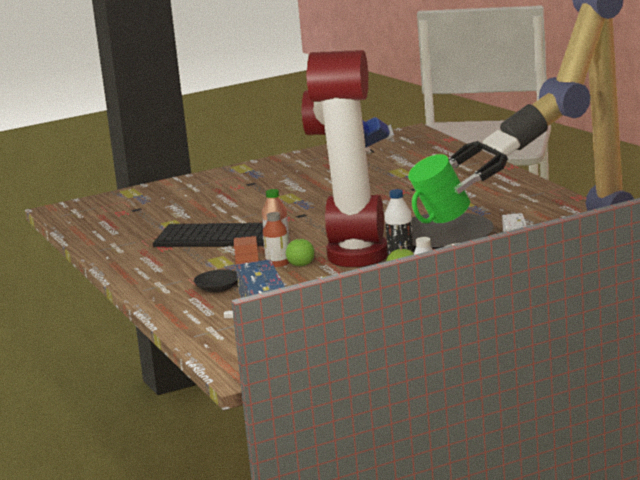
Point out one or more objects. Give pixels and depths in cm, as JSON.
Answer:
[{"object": "mug", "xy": [437, 190], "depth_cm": 337.5}, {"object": "bottle", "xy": [398, 223], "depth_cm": 373.1}]

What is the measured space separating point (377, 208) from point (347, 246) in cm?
11.2

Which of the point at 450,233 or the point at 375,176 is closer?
the point at 450,233

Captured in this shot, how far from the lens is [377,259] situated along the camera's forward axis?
3.791 m

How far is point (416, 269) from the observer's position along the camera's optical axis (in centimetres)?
311.9

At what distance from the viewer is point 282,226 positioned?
150.23 inches

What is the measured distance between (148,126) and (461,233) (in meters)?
1.190

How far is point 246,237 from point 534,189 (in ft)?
2.528

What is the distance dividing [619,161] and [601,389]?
0.531 meters

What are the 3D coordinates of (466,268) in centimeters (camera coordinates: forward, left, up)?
(316.5, -27.4, -5.3)

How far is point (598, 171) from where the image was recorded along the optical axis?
363.3cm

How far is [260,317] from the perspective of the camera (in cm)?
300.7

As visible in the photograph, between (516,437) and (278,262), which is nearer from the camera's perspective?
(516,437)

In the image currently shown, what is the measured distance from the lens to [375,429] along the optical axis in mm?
3178

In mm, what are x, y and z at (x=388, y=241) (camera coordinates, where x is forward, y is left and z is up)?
(3761, -152, -3)

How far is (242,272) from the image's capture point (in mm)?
3626

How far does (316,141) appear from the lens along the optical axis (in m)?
7.322

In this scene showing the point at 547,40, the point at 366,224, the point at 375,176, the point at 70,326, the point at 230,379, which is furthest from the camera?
the point at 547,40
